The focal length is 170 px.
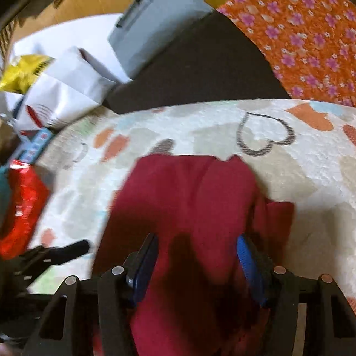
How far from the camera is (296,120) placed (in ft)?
0.831

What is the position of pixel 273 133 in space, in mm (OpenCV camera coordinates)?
(163, -82, 255)

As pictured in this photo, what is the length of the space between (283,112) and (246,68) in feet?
0.469

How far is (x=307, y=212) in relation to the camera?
0.513 feet

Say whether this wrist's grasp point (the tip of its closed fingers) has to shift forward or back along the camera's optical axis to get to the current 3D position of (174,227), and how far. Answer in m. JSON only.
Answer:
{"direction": "forward", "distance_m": 0.025}

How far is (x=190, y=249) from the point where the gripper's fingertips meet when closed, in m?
0.011

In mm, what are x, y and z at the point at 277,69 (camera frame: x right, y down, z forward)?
(220, -264, 284)

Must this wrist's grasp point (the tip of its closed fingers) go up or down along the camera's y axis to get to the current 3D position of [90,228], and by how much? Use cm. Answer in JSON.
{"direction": "down", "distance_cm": 4.3}

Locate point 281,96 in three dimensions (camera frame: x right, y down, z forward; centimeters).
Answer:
(25.1, -21.3, 33.0)

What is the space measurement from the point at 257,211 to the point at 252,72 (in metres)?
0.358

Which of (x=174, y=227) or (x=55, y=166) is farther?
(x=55, y=166)

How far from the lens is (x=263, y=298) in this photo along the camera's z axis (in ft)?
0.172

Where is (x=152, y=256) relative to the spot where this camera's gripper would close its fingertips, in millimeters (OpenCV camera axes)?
(-30, -1, -28)

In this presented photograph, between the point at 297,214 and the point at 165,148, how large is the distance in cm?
26.3

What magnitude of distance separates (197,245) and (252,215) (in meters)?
0.054

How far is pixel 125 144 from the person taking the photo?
0.413 meters

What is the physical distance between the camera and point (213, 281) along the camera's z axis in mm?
105

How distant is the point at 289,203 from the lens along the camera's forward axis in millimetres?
158

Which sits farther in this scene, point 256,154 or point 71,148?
point 71,148

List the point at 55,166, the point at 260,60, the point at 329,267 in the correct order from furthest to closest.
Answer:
the point at 55,166, the point at 260,60, the point at 329,267

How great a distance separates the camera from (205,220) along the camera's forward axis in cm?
13.8

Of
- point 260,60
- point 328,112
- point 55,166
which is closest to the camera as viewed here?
point 328,112

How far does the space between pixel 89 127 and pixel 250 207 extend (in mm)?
705

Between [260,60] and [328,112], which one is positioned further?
[260,60]

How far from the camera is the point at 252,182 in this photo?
14.4cm

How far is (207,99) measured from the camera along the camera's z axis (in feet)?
1.414

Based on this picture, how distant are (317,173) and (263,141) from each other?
0.105 meters
